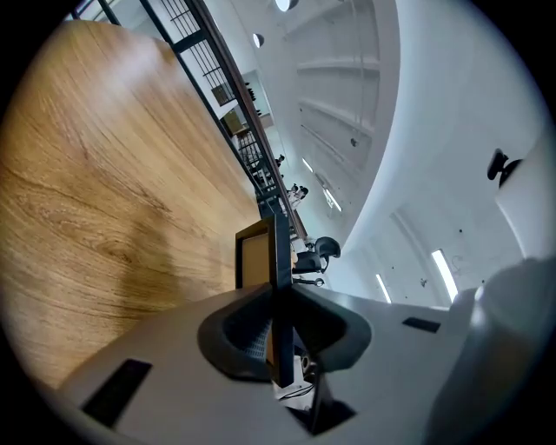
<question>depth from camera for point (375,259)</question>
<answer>Its depth is about 398 centimetres.</answer>
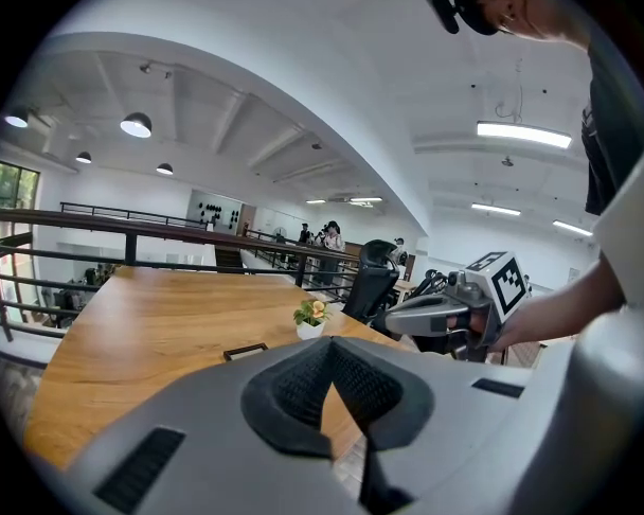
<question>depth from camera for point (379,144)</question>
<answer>Its depth is about 185 centimetres.</answer>
